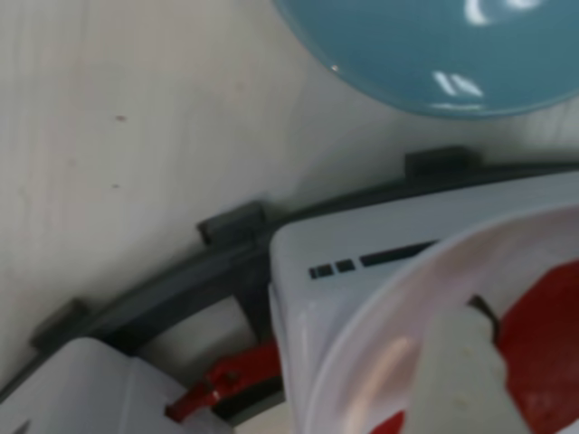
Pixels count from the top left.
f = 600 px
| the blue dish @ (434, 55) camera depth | 7.9 in. |
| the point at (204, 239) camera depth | 8.6 in. |
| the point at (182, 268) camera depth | 8.5 in. |
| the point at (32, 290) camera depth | 8.4 in. |
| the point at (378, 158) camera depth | 8.6 in. |
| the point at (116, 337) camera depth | 8.5 in. |
